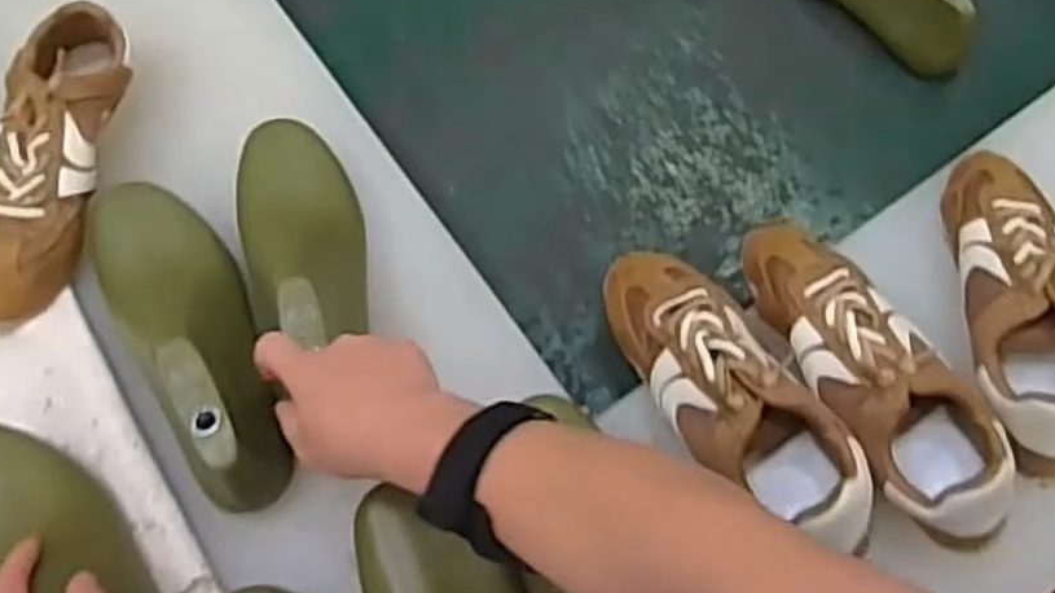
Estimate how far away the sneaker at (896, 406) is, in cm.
60.9
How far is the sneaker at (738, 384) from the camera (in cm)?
59.8
